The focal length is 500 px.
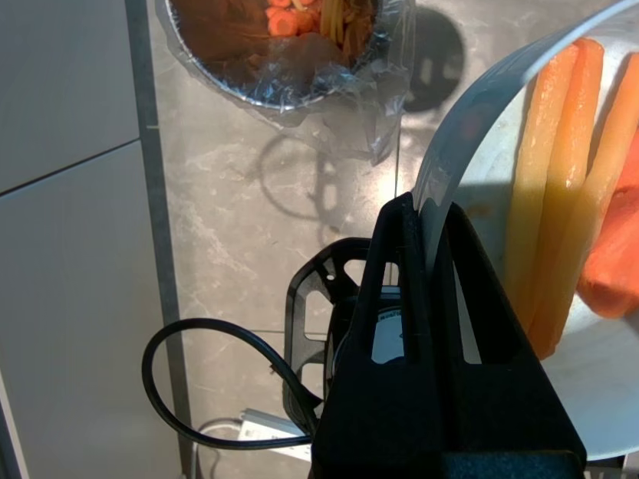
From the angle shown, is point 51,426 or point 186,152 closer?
point 51,426

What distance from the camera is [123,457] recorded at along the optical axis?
71.7cm

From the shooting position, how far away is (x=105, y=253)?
0.638m

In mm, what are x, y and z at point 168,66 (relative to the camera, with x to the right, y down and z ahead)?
(-219, -254, 759)

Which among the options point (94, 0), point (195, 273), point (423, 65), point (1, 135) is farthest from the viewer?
point (195, 273)

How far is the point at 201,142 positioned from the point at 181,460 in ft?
1.907

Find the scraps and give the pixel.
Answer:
[593, 192]

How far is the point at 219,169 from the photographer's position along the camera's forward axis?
2.642 ft

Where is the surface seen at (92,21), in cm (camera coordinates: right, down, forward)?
(-24.4, -23.8, 57.1)

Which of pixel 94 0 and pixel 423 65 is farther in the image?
pixel 423 65

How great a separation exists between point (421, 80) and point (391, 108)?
0.260 m

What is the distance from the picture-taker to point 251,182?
0.807m

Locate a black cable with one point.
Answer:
(192,382)

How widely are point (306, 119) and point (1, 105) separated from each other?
10.12 inches

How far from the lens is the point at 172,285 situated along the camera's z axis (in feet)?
2.953

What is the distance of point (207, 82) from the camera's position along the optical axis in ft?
1.559

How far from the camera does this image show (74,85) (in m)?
0.548

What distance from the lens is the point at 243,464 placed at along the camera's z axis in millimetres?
1054

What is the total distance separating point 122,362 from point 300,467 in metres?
0.513

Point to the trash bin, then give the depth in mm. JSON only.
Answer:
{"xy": [278, 83], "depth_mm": 475}
